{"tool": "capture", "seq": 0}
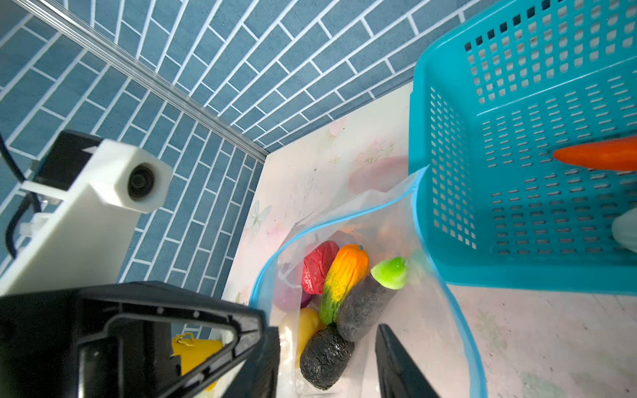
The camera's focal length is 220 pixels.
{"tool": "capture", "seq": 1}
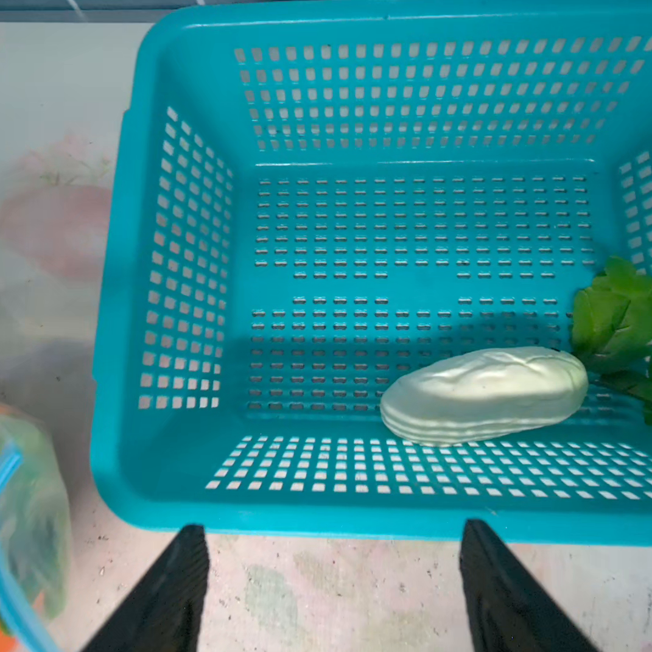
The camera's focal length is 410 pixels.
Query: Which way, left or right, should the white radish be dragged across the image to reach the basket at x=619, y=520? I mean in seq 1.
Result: right
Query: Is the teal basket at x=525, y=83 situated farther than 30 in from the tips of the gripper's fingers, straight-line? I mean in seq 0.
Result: no
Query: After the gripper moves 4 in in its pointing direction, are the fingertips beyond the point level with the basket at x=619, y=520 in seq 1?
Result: yes
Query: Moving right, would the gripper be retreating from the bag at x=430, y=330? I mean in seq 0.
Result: no
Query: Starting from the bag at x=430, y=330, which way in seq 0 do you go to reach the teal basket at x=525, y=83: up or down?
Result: up
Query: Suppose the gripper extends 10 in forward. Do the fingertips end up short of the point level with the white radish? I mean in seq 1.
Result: no
